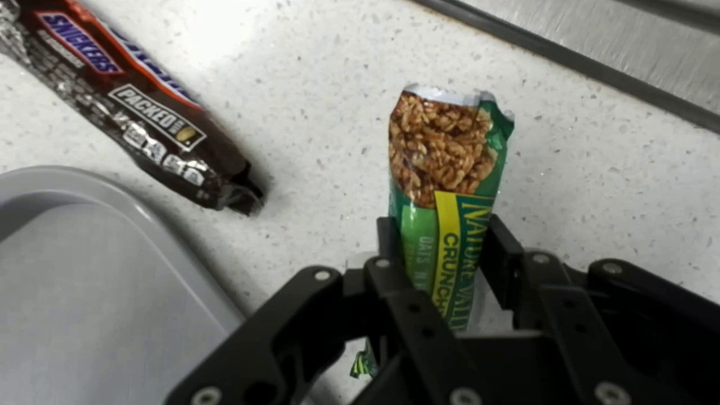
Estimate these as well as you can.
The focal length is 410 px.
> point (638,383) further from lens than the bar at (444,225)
No.
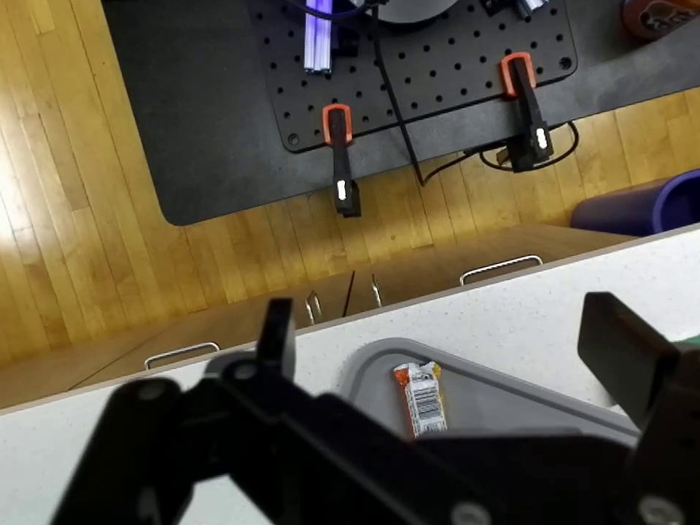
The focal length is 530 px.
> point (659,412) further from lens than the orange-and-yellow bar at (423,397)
No.
